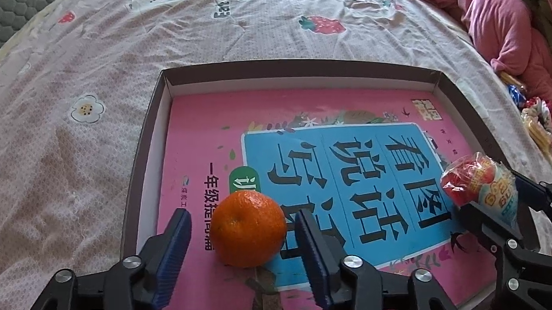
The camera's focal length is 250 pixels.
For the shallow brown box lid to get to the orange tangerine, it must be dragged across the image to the right.
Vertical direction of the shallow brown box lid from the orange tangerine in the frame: up
